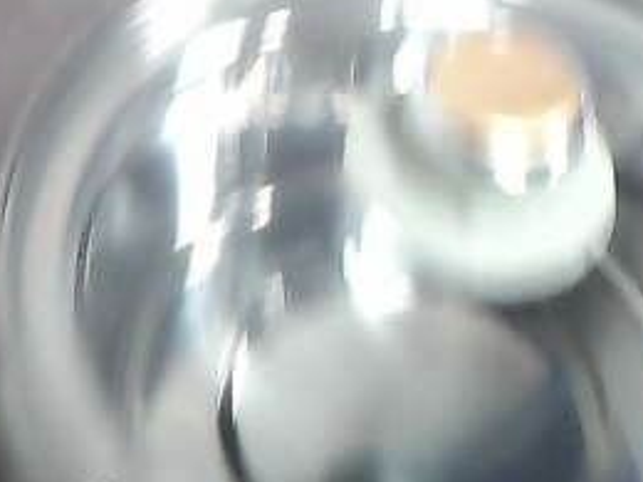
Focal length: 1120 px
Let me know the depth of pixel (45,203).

314 millimetres

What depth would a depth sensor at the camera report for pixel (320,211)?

402 millimetres

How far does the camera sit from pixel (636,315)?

415 millimetres

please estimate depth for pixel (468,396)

409 millimetres

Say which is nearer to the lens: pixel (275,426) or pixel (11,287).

pixel (11,287)

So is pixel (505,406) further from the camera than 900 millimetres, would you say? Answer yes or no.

no

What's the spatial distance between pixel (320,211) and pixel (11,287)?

131 millimetres

